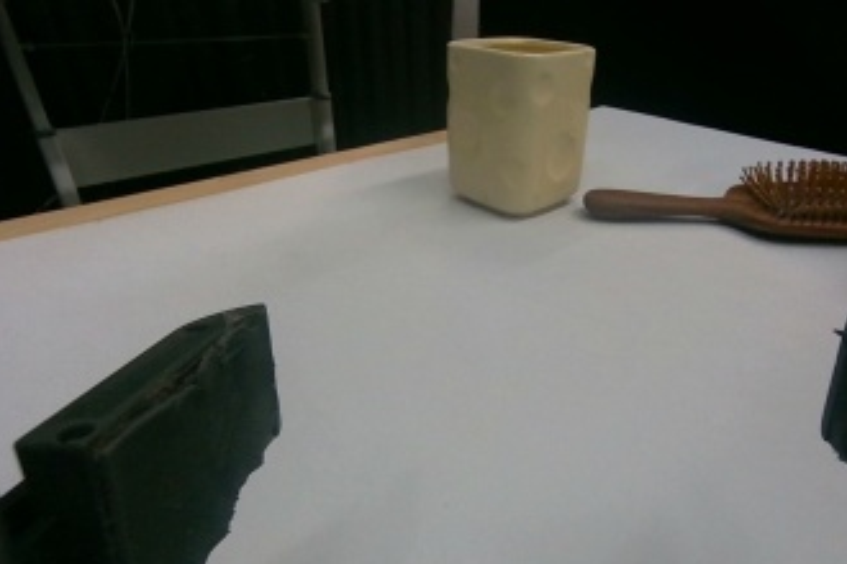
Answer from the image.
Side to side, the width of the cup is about 0.10 m.
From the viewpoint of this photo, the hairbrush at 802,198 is 0.38 m away.
